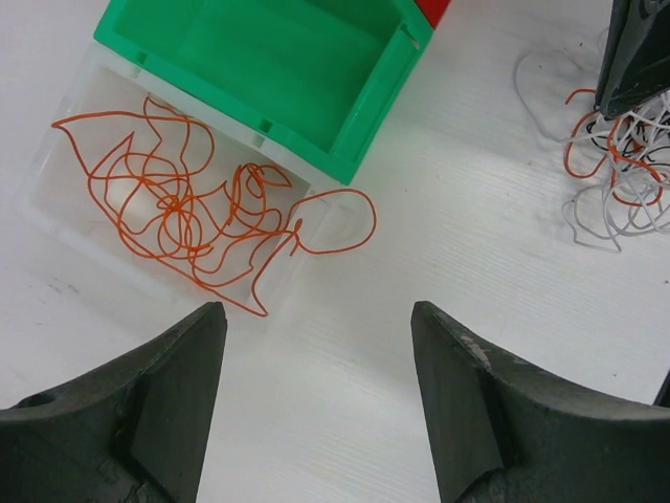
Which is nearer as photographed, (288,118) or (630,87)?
(630,87)

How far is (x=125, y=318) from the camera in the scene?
1.180 feet

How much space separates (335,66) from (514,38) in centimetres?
13.2

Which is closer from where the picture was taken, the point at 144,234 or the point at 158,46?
the point at 158,46

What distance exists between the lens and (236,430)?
35.6cm

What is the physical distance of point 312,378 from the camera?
35.0 centimetres

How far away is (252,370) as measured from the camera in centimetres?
35.3

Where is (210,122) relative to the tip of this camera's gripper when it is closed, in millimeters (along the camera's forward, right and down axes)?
(122, -69, -97)

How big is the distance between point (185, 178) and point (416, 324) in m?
0.26

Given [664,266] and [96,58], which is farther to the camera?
[664,266]

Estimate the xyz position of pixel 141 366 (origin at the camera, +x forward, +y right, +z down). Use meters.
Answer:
(0.089, -0.039, 0.023)

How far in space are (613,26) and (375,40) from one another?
165mm

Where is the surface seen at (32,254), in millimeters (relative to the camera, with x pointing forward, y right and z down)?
(364, -249, 2)

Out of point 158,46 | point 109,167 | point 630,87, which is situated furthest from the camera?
point 109,167

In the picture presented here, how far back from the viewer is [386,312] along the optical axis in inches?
13.56

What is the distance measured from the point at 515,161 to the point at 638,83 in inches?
4.41

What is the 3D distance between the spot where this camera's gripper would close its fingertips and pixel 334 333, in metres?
0.20

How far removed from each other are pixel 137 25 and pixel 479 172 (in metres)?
0.26

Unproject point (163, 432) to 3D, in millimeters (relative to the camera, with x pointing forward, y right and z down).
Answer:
(90, -35, 37)

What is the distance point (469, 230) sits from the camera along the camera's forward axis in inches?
13.30

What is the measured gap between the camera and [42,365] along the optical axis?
36.6 centimetres

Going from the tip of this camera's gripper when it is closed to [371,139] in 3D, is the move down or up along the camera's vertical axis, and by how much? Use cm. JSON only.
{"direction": "up", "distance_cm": 9.5}

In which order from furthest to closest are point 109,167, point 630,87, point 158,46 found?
point 109,167 > point 158,46 > point 630,87

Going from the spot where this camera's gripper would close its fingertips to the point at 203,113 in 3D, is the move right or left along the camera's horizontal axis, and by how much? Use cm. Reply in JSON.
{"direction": "left", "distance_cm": 7.4}

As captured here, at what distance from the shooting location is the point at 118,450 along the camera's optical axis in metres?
0.07

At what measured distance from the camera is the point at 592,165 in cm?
33.0

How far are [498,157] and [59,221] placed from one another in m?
0.31
